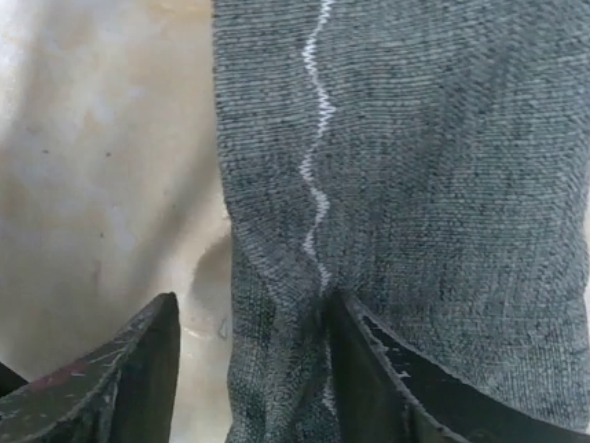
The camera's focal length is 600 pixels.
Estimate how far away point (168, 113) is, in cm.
15.4
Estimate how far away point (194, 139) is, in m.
0.154
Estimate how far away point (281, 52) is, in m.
0.136
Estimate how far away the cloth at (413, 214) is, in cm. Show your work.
True size ≈ 8.1 cm
Opposite edges: (231, 220), (583, 210)
Apparent size = sqrt((583 - 231)^2 + (220 - 210)^2) = 352 px
Distance = focal length * true size / apparent size = 600 * 8.1 / 352 = 13.8 cm
